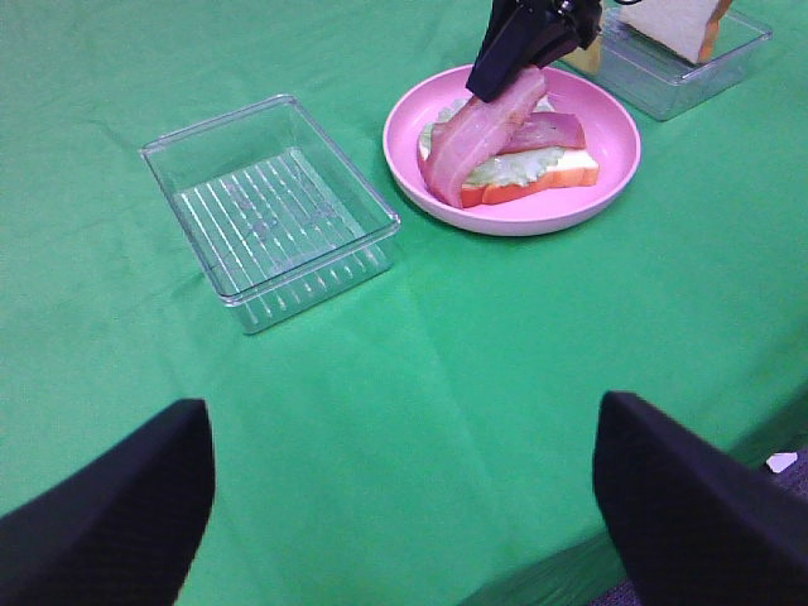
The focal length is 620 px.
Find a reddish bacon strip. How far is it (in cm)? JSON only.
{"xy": [477, 131], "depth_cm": 48.1}
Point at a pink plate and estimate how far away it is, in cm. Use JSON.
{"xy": [548, 211], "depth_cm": 49.7}
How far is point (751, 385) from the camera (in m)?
0.40
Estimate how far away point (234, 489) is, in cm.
36.5
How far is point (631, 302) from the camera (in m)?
0.44
